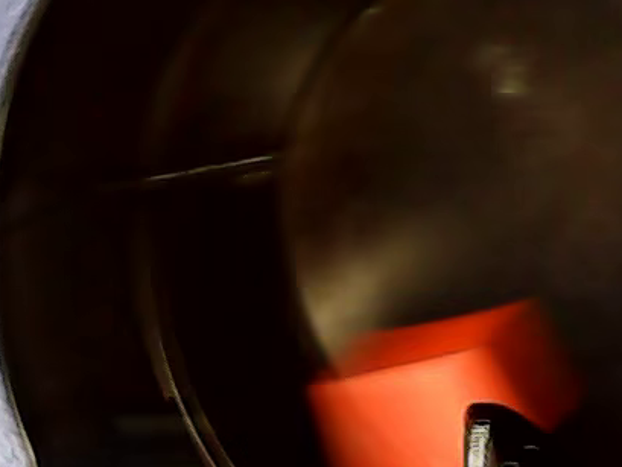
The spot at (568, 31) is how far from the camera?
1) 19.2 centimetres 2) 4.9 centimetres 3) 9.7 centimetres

1) 19.2 centimetres

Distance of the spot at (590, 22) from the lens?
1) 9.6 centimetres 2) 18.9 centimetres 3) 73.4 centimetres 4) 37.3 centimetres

2) 18.9 centimetres

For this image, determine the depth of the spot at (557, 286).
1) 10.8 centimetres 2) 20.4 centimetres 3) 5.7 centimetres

2) 20.4 centimetres

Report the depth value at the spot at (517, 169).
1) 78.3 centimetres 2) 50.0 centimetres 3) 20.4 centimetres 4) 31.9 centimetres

3) 20.4 centimetres

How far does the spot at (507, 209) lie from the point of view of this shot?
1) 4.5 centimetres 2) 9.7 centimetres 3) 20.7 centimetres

3) 20.7 centimetres

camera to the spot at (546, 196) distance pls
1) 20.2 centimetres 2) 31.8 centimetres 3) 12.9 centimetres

1) 20.2 centimetres

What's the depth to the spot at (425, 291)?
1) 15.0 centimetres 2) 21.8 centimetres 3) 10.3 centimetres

2) 21.8 centimetres

